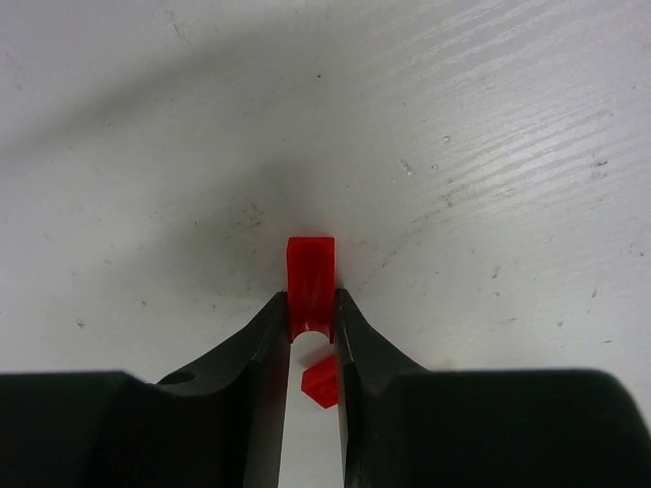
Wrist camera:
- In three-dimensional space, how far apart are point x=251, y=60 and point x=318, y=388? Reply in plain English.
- About 12.2 cm.
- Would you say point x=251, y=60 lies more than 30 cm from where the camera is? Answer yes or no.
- No
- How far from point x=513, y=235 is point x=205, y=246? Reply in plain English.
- Roughly 10.4 cm in a straight line.
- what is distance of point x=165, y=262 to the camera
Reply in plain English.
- Roughly 14.5 cm.
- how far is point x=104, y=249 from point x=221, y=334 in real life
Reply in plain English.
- Around 5.4 cm, point to point.
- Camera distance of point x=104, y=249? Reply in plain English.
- Looks like 14.3 cm.
